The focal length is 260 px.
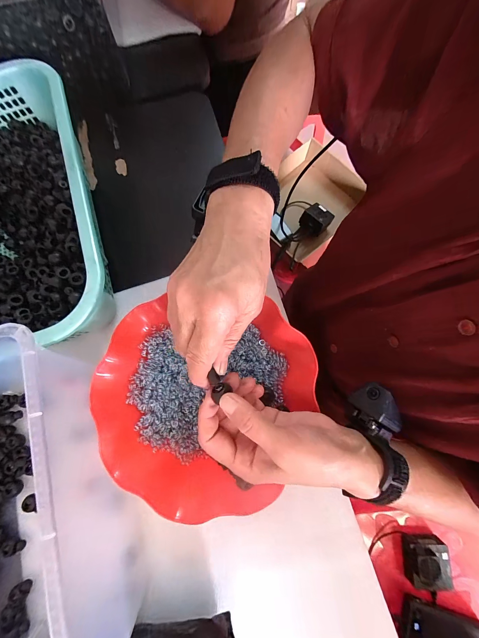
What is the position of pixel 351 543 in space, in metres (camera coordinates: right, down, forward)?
(0.121, 0.244, 0.280)

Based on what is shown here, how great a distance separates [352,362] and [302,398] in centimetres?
10.3

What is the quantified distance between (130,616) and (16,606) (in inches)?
5.54

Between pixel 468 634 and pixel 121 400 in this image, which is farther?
pixel 468 634

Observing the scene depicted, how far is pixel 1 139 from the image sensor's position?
369 millimetres

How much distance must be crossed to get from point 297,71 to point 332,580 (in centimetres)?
49.8

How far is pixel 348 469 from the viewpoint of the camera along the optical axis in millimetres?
198

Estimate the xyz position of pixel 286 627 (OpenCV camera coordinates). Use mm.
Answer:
(48, 319, 266)

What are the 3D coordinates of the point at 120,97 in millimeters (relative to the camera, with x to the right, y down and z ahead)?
(-199, -370, 431)

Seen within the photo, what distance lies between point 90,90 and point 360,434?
2.025 feet

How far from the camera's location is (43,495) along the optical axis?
170mm

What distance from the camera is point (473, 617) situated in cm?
47.9

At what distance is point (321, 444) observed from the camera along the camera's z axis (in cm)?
19.3

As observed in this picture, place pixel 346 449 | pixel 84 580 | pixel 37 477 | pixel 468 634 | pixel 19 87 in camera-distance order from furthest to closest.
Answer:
pixel 468 634 > pixel 19 87 > pixel 84 580 > pixel 346 449 > pixel 37 477

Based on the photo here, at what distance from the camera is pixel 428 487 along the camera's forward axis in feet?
0.78

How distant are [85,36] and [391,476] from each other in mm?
640

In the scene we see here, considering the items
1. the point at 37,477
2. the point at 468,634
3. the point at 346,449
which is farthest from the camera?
the point at 468,634

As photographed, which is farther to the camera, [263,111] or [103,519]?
[103,519]

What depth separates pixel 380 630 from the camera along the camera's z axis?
0.853ft

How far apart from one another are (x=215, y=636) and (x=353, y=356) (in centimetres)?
30.7

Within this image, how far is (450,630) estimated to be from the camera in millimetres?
465

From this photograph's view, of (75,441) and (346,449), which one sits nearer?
(346,449)

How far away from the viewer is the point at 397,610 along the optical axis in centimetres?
48.0
